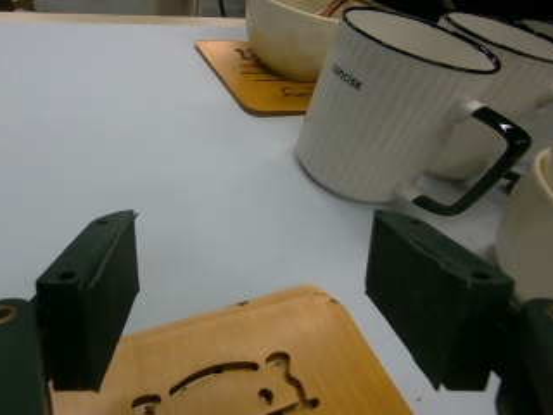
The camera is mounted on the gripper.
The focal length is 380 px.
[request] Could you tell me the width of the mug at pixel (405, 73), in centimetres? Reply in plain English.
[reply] The mug at pixel (405, 73) is approximately 11.3 cm in width.
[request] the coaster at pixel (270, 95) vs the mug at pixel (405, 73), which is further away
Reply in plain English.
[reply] Of the coaster at pixel (270, 95) and the mug at pixel (405, 73), the more distant from the viewpoint is the coaster.
